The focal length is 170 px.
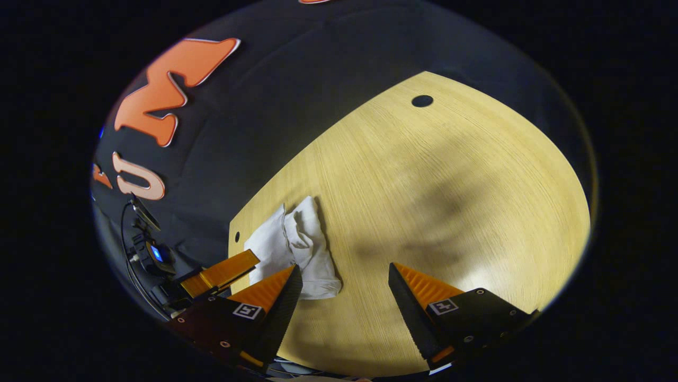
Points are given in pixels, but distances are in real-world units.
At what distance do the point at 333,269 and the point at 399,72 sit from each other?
0.594 metres

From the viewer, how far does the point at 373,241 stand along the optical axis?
266mm

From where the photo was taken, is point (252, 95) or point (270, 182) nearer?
point (252, 95)

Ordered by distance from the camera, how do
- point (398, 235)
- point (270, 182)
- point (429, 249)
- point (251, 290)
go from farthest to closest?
1. point (270, 182)
2. point (398, 235)
3. point (429, 249)
4. point (251, 290)

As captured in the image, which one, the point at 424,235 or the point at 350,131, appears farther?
the point at 350,131

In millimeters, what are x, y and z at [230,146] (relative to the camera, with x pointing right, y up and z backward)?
(-321, 163, -403)

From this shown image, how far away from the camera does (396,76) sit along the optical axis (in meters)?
0.366

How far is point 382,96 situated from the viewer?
0.419 metres

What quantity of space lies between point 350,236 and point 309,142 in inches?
14.94

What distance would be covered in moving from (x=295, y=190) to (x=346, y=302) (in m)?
0.357

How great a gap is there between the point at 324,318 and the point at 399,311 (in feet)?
0.509

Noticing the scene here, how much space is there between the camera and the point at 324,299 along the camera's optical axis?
0.269 meters

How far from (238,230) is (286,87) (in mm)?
686

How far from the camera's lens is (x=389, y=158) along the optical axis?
12.54 inches

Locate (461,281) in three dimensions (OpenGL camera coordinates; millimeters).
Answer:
(159, -129, -152)

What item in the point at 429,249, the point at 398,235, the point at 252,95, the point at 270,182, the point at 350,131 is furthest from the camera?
the point at 270,182

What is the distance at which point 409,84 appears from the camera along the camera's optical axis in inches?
14.93

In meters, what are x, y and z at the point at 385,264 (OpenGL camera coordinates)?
(0.070, -0.121, -0.235)

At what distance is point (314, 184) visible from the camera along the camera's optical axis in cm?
43.1

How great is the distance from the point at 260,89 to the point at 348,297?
0.521 metres

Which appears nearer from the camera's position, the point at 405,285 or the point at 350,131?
the point at 405,285

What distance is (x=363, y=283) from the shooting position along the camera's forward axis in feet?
0.793

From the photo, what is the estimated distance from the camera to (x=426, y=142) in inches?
11.06
